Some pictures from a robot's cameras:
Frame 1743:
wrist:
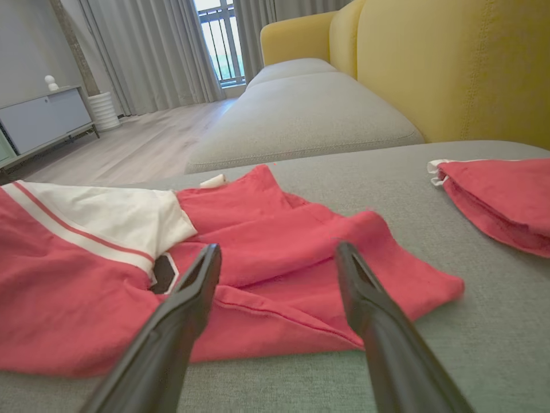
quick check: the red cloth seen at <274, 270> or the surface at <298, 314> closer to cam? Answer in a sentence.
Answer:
Between the red cloth seen at <274, 270> and the surface at <298, 314>, the lens is nearest to the surface at <298, 314>.
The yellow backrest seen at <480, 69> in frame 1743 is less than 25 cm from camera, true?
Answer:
no
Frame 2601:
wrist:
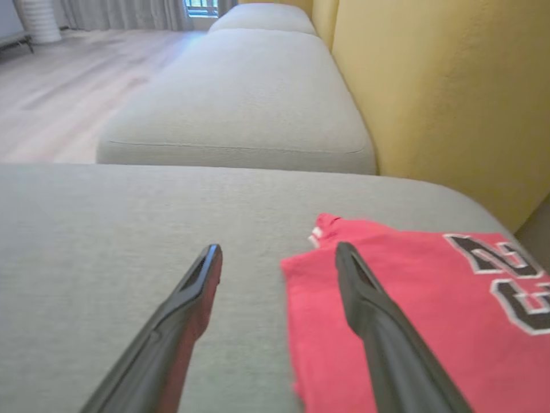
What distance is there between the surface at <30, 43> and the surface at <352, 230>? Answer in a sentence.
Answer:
The surface at <30, 43> and the surface at <352, 230> sit about 332 cm from each other.
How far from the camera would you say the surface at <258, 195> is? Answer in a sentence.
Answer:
The camera is separated from the surface at <258, 195> by 34 cm.
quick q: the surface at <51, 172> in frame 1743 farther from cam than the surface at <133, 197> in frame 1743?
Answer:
yes
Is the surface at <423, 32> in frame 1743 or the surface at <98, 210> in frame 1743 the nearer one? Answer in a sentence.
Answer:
Of the surface at <423, 32> in frame 1743 and the surface at <98, 210> in frame 1743, nearest the camera position is the surface at <98, 210> in frame 1743.
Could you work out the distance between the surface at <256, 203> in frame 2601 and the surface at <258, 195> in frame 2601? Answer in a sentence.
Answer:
The real-world distance between the surface at <256, 203> in frame 2601 and the surface at <258, 195> in frame 2601 is approximately 2 cm.
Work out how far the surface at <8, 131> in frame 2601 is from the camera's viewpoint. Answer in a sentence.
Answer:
Relative to the camera, the surface at <8, 131> in frame 2601 sits at a depth of 128 cm.
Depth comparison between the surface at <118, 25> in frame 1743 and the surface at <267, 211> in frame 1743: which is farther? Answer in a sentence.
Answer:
Measured from the camera, the farther of the surface at <118, 25> in frame 1743 and the surface at <267, 211> in frame 1743 is the surface at <118, 25> in frame 1743.
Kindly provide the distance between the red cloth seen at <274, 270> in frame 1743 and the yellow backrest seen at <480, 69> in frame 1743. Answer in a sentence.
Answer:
As the crow flies, the red cloth seen at <274, 270> in frame 1743 to the yellow backrest seen at <480, 69> in frame 1743 is 53 cm.
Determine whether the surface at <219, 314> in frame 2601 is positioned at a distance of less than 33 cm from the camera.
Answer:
yes
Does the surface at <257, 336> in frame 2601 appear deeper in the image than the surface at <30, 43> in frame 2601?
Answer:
no
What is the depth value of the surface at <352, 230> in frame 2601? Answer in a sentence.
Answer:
The camera's distance to the surface at <352, 230> in frame 2601 comes out to 23 cm.
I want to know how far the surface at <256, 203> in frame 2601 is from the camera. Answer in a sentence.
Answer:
From the lens, the surface at <256, 203> in frame 2601 is about 32 cm away.
